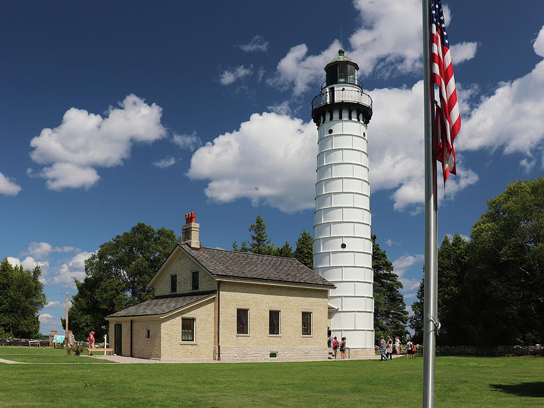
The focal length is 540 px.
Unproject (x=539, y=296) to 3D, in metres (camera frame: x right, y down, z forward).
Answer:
(19.72, 6.79, 39.90)

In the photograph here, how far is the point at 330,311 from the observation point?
136ft

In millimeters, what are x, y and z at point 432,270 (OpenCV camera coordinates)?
(2236, 926, 7557)

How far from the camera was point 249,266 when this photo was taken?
122 feet

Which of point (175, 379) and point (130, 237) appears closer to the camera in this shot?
point (175, 379)

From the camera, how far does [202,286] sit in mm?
34994

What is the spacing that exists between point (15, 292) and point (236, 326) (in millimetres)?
38885

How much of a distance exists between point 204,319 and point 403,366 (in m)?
12.1

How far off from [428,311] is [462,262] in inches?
1804

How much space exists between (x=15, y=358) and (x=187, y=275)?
1188 centimetres

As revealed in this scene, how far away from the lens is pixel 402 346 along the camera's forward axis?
53.7 m

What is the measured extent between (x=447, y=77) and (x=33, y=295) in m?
65.6

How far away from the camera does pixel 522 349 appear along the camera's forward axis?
132 ft

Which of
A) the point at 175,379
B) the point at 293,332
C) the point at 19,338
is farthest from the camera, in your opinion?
the point at 19,338

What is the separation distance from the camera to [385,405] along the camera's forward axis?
13.1 metres

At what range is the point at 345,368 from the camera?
85.7 ft

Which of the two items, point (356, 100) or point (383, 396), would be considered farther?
point (356, 100)

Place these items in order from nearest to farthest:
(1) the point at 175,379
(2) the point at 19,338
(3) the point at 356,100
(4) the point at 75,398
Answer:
(4) the point at 75,398 < (1) the point at 175,379 < (3) the point at 356,100 < (2) the point at 19,338

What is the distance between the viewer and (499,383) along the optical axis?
60.9ft

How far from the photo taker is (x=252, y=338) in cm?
3462

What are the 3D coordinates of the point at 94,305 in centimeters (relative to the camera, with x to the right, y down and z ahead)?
(-1990, 1142, 6076)

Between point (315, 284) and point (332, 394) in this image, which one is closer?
point (332, 394)

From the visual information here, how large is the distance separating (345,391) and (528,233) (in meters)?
29.2
